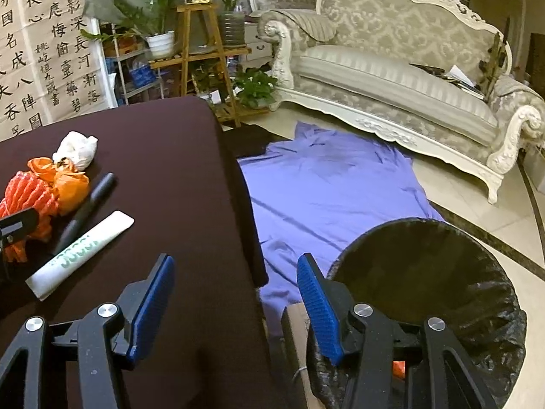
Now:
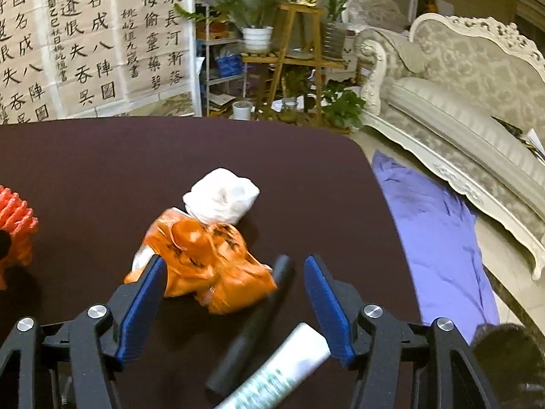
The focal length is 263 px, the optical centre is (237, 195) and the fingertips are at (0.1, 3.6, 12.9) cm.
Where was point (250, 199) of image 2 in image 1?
[90, 146]
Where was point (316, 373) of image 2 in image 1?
[119, 237]
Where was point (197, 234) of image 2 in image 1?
[48, 165]
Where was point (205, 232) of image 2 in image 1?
[53, 164]
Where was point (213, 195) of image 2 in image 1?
[66, 148]
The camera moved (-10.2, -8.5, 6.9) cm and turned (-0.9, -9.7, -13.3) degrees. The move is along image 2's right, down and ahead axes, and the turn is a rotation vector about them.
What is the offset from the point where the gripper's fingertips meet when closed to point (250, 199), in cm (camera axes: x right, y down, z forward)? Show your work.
Same point in image 1: (90, 146)
Lens distortion: too large to triangulate
Estimated depth ≈ 18.7 cm
Right of the camera = (x - centre x) × depth / focal length = (250 - 237) × 18.7 / 263 = 0.9 cm
Down from the camera = (y - centre y) × depth / focal length = (199 - 195) × 18.7 / 263 = 0.3 cm
From the fingertips = (right, down, depth) - fingertips = (0.9, 0.3, 18.7) - (0.1, 3.6, 12.9) = (0.8, -3.3, 5.8) cm
Would closing now pinch that exact spot? no
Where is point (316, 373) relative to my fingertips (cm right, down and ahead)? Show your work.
Same point in image 1: (119, 237)
Lens distortion: too large to triangulate
Estimated depth ≈ 11.7 cm
Right of the camera ≈ 4.4 cm
Down from the camera ≈ 9.9 cm
From the fingertips = (right, down, depth) - fingertips = (4.4, 9.9, 11.7) - (0.1, 3.6, 12.9) = (4.3, 6.3, -1.2) cm
Would closing now pinch that exact spot? no
